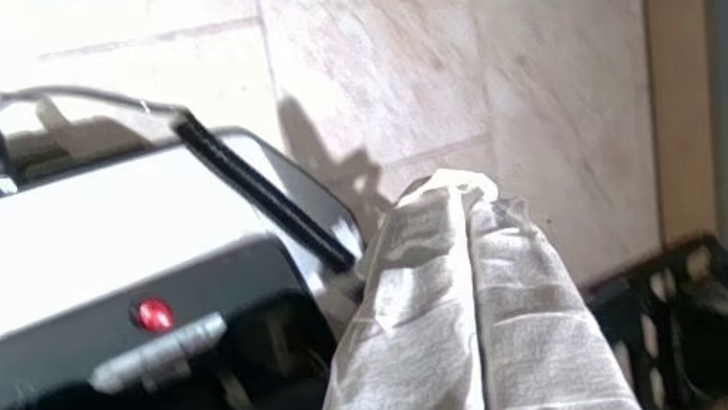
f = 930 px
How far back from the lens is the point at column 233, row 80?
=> Roughly 106.4 cm
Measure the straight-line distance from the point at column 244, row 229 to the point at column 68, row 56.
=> Roughly 30.6 cm
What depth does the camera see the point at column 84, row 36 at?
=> Roughly 95.7 cm
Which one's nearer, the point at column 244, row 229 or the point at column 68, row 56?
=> The point at column 244, row 229
